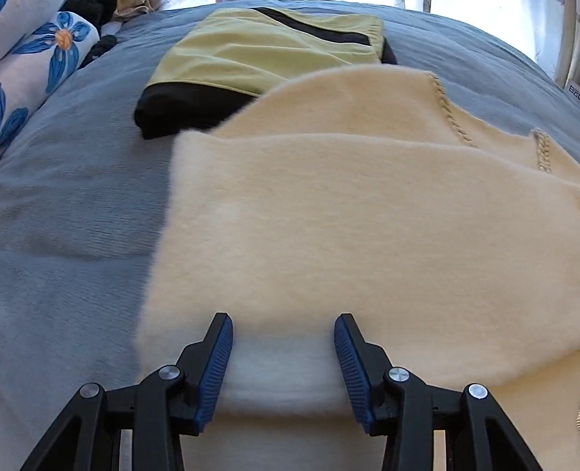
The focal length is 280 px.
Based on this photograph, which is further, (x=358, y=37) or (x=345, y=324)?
(x=358, y=37)

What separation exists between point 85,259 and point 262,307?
133 millimetres

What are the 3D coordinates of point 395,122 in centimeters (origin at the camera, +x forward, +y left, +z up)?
(19.5, -8.3, 9.0)

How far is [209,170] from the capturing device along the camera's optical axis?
0.551ft

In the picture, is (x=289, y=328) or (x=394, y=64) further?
(x=394, y=64)

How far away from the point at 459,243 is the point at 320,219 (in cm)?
8.2

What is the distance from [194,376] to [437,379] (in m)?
0.099

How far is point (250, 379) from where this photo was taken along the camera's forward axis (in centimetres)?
9.9

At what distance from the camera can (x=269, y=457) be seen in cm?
8.4

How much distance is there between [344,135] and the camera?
186 millimetres

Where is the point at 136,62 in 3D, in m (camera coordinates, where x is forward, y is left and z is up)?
(0.359, 0.262, 0.309)

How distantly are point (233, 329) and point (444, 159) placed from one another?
0.175 m

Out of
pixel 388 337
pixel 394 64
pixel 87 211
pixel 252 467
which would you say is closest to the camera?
pixel 252 467

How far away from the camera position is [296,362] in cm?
10.5

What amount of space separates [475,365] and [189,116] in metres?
0.268

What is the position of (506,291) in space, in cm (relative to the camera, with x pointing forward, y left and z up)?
(11.7, -12.1, -2.8)

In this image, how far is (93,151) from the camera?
0.736 ft

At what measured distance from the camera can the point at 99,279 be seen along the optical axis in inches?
5.57

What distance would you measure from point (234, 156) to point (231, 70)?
4.40 inches

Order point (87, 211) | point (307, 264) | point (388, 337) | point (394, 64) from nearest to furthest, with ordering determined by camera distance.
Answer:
point (388, 337), point (307, 264), point (87, 211), point (394, 64)

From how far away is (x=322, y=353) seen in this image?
0.351 ft

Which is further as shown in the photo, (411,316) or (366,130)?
(366,130)

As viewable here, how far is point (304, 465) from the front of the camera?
3.24 inches
